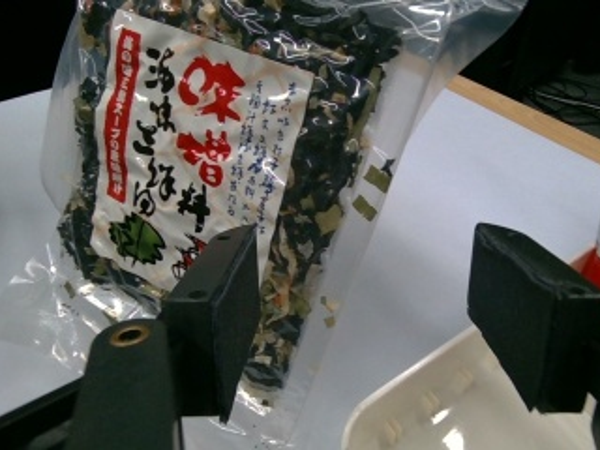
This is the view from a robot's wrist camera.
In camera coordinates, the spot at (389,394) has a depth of 182 mm.
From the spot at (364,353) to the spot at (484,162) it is 235 mm.
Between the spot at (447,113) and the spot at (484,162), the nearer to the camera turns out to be the spot at (484,162).
